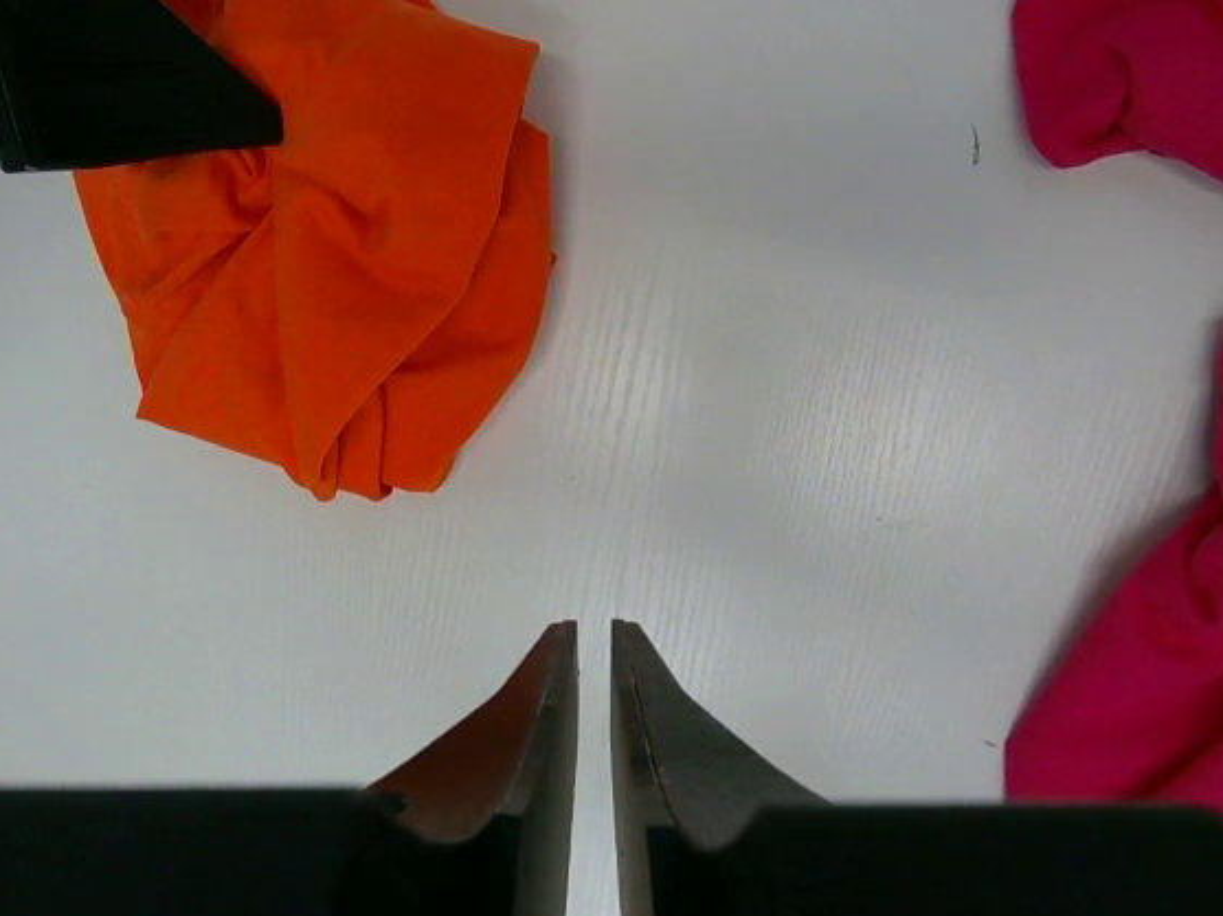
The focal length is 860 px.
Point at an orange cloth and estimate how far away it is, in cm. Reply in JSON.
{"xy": [334, 291], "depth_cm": 29.3}
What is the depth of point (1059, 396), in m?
0.33
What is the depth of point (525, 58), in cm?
29.2
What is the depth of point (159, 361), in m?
0.34
